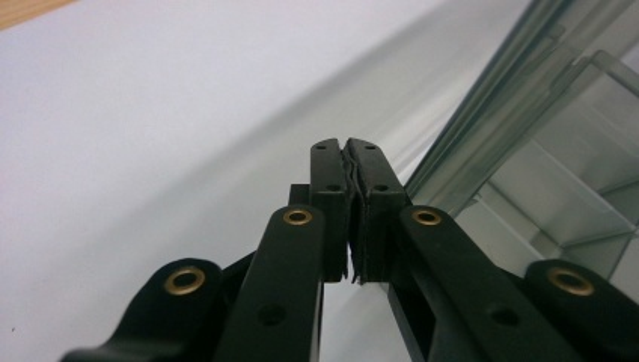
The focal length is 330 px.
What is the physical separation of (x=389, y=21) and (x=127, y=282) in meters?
0.236

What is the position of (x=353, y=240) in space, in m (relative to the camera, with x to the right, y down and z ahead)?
(0.010, 0.017, 0.094)

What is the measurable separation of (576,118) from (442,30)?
115 mm

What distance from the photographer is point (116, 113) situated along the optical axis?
178 millimetres

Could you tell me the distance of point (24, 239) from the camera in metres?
0.146

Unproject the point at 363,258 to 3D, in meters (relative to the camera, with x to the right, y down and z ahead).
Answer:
(0.013, 0.022, 0.090)

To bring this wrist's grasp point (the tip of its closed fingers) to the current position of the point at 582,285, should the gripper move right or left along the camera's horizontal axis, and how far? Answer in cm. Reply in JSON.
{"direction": "right", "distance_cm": 3.9}

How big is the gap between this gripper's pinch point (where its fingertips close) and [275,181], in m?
0.071

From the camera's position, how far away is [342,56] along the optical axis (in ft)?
0.722

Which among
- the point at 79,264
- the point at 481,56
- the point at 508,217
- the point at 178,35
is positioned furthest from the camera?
the point at 481,56

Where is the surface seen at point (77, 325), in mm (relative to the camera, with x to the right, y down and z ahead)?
(-101, 61, 136)

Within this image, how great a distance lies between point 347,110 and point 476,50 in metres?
0.123

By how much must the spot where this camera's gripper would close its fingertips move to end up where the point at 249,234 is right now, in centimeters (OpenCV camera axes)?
(-4.5, 2.0, 4.9)

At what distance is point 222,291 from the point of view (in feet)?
0.204

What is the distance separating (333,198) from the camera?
0.085 meters

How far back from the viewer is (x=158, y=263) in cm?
15.0

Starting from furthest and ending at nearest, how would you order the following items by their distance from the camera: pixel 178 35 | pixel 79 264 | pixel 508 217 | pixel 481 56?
pixel 481 56 > pixel 178 35 > pixel 508 217 > pixel 79 264

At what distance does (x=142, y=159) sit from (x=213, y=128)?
1.56 inches

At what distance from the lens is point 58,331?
0.134 metres

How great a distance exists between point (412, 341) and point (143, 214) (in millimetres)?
138

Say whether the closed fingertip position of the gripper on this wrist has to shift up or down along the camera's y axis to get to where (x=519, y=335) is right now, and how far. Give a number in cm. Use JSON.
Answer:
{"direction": "down", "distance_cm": 1.6}

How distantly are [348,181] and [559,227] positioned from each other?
0.487 feet

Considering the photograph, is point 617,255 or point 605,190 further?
point 605,190

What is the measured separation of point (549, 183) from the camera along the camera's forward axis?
0.540 feet

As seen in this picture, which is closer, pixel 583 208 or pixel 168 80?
pixel 583 208

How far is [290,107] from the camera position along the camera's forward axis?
19.6 centimetres

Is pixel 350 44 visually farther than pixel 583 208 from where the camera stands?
Yes
